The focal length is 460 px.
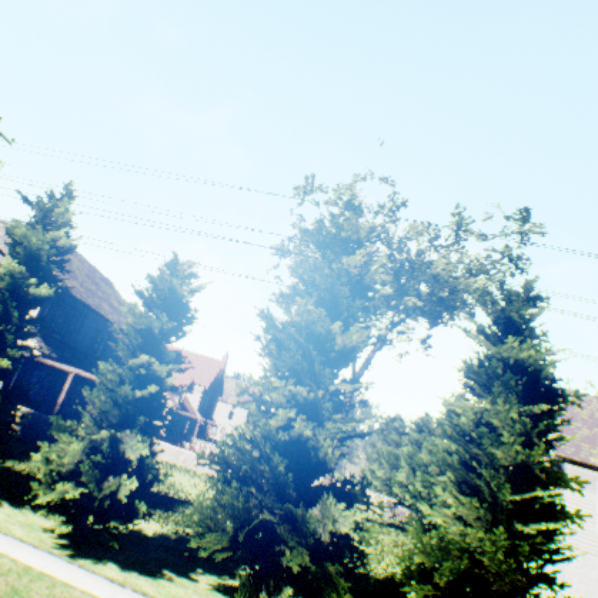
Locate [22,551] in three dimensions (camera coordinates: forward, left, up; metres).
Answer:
(11.18, 6.75, -6.09)

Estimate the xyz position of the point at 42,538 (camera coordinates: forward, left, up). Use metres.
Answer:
(12.81, 7.17, -6.60)

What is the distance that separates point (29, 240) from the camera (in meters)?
15.1

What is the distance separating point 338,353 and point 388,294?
21.5m

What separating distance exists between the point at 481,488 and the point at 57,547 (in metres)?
11.3

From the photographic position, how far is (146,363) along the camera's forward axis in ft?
47.7

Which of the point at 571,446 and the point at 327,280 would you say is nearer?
the point at 327,280

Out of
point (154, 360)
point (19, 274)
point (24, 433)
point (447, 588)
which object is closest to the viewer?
point (447, 588)

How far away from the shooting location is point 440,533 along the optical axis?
1299cm

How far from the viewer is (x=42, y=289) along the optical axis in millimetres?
14938

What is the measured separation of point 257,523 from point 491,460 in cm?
639

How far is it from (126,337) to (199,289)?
9.69ft

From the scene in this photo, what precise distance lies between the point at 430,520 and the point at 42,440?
1668 cm

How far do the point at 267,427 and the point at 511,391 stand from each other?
6838mm

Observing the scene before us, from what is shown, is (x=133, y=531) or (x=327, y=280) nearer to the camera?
(x=327, y=280)

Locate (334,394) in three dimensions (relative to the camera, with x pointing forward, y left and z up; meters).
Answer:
(14.72, -1.00, -2.86)

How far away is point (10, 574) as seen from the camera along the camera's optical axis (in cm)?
980

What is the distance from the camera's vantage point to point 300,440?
12.7 metres

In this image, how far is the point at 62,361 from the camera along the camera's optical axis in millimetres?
23431

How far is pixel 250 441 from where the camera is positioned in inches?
545

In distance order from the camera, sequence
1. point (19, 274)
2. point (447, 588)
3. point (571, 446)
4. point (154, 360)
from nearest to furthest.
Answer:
1. point (447, 588)
2. point (154, 360)
3. point (19, 274)
4. point (571, 446)

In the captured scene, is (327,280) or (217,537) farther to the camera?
(327,280)

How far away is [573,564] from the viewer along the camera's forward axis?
71.6 ft
